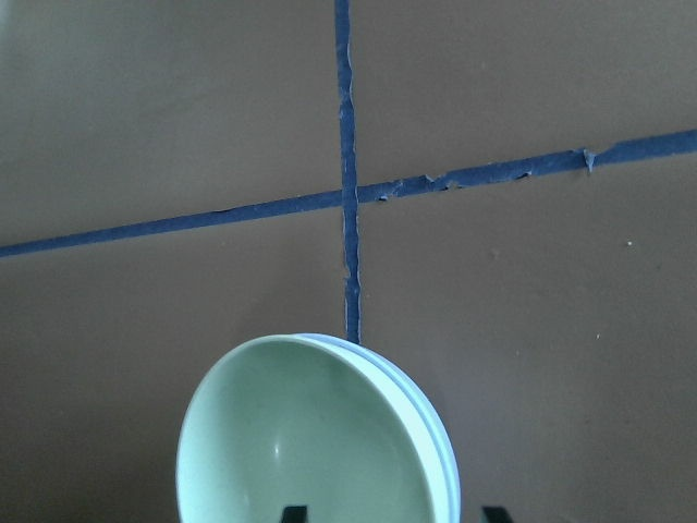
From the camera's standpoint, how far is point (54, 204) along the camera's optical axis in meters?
0.428

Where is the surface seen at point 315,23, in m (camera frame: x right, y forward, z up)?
(-0.022, 0.321, 0.151)

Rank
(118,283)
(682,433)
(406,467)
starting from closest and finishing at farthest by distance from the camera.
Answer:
(682,433)
(406,467)
(118,283)

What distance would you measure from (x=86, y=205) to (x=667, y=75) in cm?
40.3

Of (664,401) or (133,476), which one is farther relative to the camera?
(133,476)

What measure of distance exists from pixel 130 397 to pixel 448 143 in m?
0.282

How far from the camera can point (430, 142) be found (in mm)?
278

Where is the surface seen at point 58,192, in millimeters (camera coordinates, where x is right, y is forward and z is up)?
(-248, 429, 58)

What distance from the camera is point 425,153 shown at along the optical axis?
279 mm

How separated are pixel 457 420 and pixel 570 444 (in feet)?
0.173

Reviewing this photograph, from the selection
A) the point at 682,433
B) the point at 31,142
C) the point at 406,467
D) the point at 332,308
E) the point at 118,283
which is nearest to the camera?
the point at 682,433

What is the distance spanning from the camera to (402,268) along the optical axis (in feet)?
0.914

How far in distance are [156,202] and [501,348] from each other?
264mm

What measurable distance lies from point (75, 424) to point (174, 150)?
0.735 ft

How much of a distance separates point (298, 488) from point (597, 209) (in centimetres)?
20.8

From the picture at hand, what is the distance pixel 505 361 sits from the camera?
24.9 centimetres

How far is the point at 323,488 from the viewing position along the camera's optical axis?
0.267 m

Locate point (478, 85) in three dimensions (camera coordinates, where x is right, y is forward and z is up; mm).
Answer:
(69, 269, 93)

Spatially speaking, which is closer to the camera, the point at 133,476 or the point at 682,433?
the point at 682,433

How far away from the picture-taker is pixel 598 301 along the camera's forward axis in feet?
0.764

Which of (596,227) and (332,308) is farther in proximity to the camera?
(332,308)

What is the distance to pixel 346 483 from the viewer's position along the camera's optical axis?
0.864 feet

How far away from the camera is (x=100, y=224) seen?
0.398 meters
